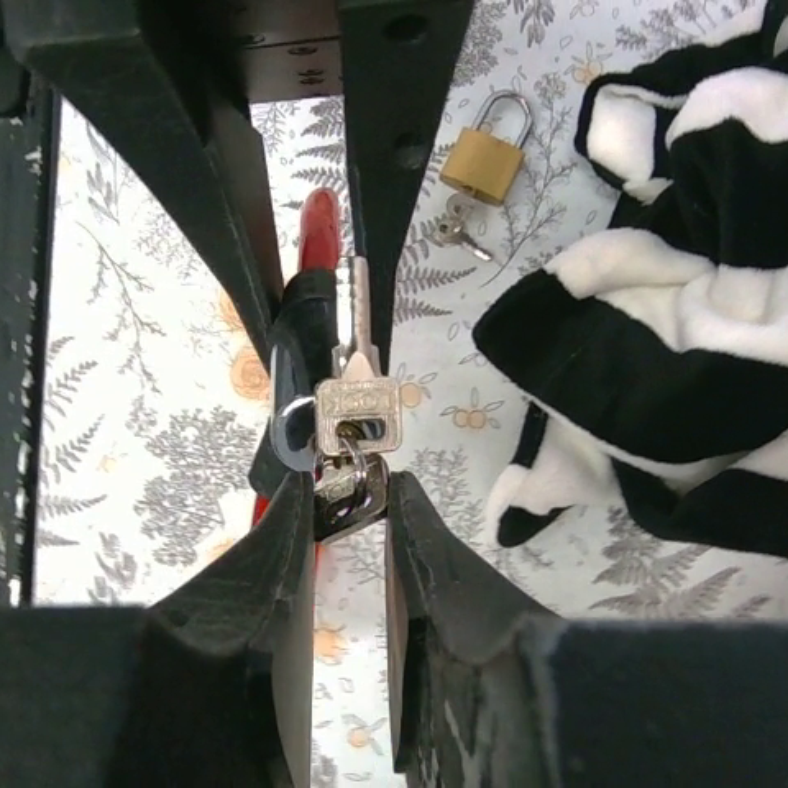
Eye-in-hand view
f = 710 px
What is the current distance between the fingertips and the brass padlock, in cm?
28.1 centimeters
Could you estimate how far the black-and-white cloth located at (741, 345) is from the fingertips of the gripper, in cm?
20.0 centimeters
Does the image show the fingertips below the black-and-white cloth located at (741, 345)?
yes
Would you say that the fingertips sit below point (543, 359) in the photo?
yes
